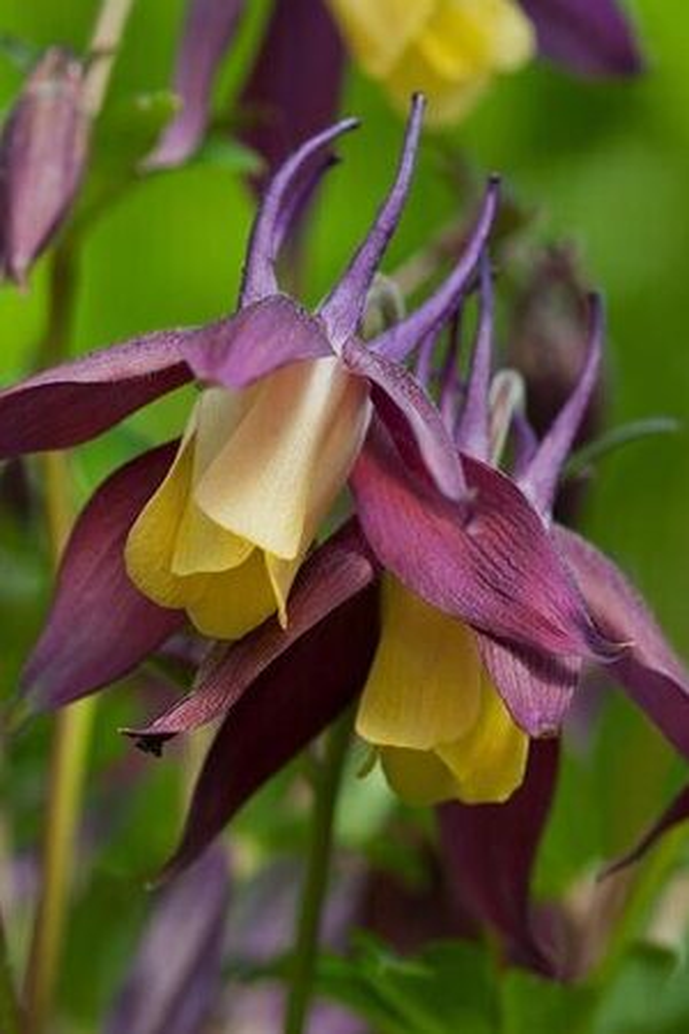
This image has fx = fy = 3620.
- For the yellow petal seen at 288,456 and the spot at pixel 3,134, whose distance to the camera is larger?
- The spot at pixel 3,134.
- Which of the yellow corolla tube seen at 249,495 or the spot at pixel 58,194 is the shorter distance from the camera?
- The yellow corolla tube seen at 249,495.
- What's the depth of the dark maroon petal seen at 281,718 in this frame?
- 216 mm.
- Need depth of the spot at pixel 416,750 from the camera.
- 211 mm.
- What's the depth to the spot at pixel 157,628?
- 214 mm.
